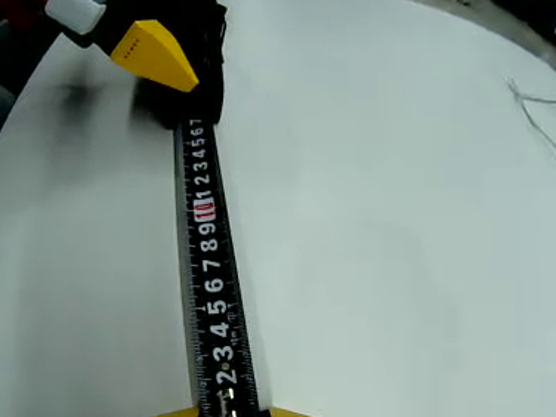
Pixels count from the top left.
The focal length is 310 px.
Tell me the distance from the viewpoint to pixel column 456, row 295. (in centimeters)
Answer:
16 cm
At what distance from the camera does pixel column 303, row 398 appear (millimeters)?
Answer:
119 mm
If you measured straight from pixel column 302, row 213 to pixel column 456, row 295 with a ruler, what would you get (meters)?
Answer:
0.10 m
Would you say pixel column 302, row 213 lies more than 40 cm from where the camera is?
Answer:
no
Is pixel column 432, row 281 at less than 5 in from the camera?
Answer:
no
